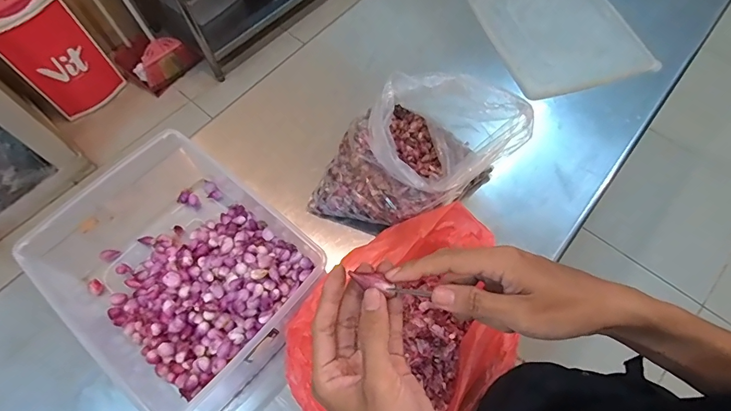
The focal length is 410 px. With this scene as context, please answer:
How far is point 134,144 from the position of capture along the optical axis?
6.047 ft

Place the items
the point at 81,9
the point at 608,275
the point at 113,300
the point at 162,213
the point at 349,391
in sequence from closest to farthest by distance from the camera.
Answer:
the point at 349,391 < the point at 113,300 < the point at 162,213 < the point at 608,275 < the point at 81,9

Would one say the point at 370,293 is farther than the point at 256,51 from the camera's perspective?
No

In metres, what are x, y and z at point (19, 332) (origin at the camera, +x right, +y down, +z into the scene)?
(-0.501, 0.186, 0.624)

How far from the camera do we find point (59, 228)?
63.4cm

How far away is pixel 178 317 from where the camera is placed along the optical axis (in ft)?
2.036

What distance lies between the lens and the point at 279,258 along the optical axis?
63.6 cm

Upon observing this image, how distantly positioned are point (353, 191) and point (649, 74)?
651 millimetres

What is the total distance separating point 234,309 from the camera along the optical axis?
0.598 m

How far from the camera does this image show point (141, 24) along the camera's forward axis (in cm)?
183.0

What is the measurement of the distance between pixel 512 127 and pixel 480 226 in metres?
0.152

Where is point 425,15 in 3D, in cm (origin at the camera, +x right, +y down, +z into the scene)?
(14.4, -44.3, 99.1)

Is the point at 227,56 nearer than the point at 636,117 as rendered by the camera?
No

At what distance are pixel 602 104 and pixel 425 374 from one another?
61.8 cm

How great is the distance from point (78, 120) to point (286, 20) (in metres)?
1.013

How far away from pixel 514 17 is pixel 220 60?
1.376 meters

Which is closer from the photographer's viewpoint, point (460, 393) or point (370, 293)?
point (370, 293)

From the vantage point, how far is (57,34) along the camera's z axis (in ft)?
5.441

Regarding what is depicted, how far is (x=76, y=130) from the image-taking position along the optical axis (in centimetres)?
184.1

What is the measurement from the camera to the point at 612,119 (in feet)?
2.531

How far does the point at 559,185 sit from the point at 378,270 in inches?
20.84

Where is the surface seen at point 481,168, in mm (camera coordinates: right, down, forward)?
(170, -53, 601)

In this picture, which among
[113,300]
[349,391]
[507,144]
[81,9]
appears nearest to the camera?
[349,391]
